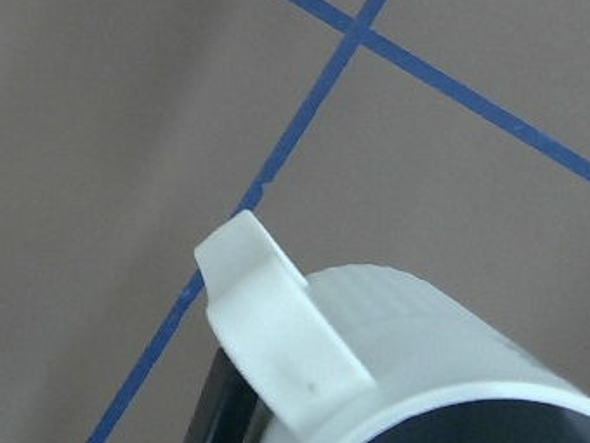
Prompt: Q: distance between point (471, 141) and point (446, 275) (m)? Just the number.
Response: 0.08

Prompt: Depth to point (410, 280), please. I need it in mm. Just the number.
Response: 239

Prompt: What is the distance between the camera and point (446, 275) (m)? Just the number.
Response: 0.50

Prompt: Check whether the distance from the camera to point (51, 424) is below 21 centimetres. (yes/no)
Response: No

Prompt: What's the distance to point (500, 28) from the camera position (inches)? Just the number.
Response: 18

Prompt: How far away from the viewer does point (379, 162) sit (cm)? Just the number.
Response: 47

